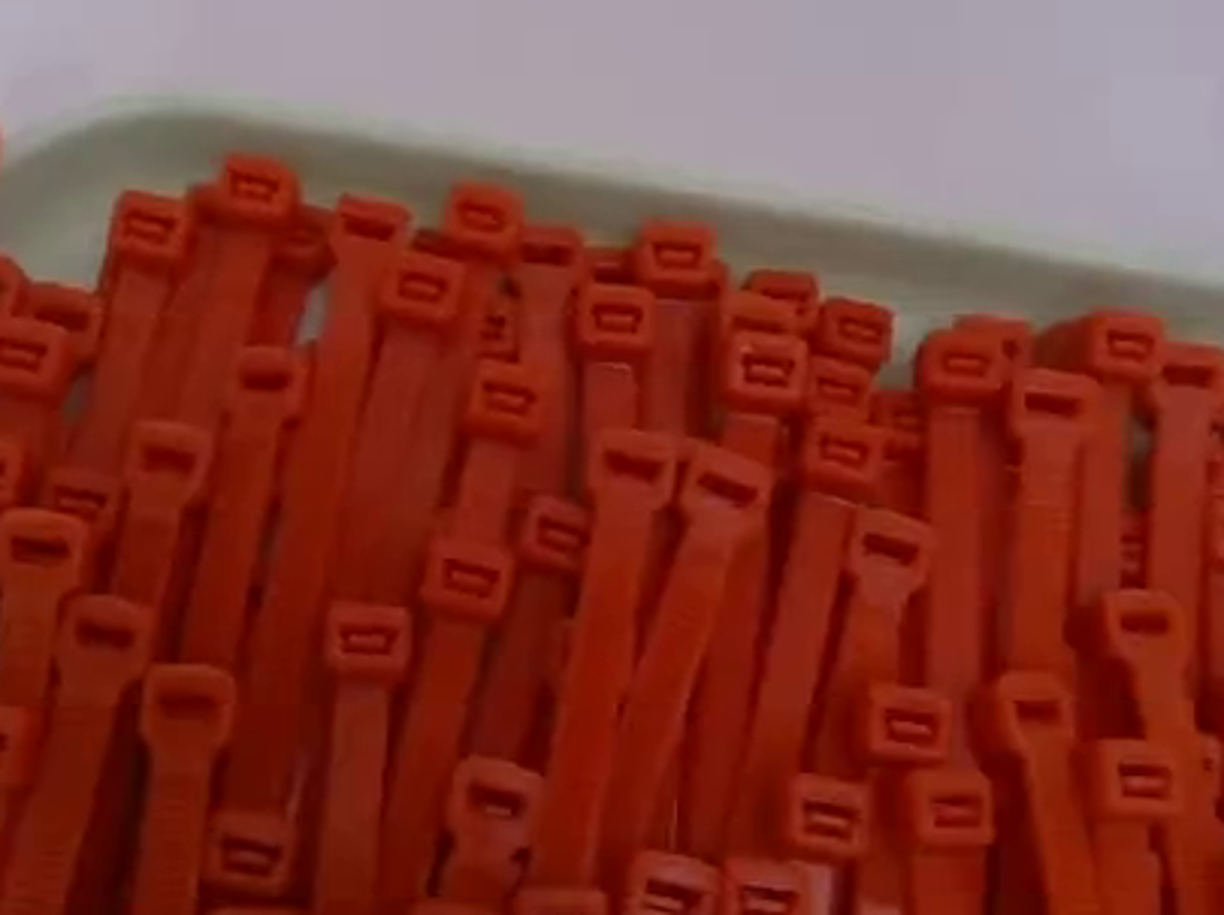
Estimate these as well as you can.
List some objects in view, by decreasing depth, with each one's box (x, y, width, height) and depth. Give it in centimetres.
- red cable tie: [63, 190, 133, 284]; 13.7 cm
- red cable tie: [181, 347, 127, 320]; 13.5 cm
- red cable tie: [728, 417, 154, 438]; 13.3 cm
- red cable tie: [532, 432, 145, 453]; 13.1 cm
- red cable tie: [601, 441, 173, 438]; 13.1 cm
- red cable tie: [209, 196, 199, 692]; 12.6 cm

